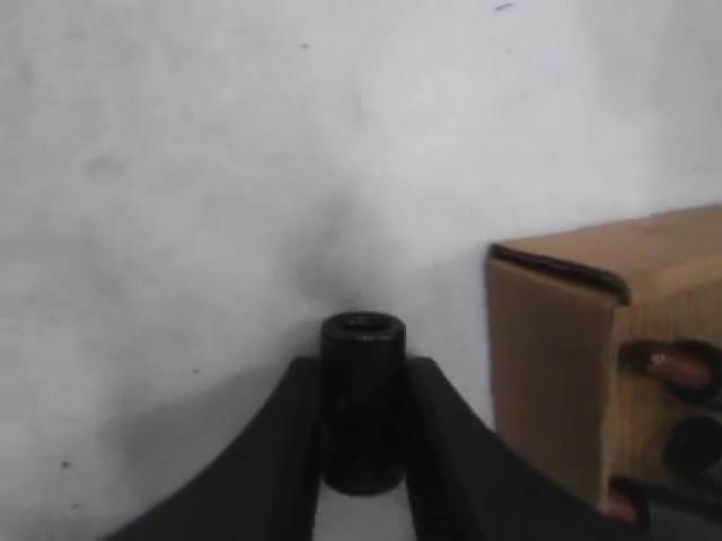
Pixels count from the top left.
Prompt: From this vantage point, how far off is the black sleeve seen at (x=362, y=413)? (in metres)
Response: About 0.106 m

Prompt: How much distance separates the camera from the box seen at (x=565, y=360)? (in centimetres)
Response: About 11.1 cm

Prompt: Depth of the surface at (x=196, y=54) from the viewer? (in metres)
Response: About 0.105 m

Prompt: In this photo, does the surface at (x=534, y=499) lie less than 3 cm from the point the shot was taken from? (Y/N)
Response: N

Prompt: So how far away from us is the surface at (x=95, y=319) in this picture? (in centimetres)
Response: About 10.9 cm

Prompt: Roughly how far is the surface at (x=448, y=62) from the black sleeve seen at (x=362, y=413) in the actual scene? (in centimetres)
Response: About 7.8 cm

